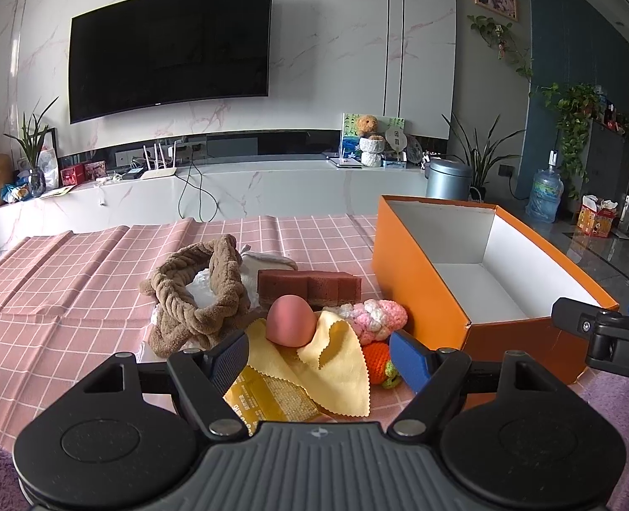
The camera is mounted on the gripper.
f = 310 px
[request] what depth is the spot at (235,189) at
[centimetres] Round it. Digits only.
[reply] 159
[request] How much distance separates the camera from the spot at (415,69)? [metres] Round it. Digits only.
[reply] 1.66
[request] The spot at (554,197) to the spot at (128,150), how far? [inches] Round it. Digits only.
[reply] 121
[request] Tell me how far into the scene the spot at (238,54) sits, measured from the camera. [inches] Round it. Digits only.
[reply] 54
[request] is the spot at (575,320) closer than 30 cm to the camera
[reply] Yes.
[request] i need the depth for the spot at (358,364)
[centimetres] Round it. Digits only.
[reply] 27
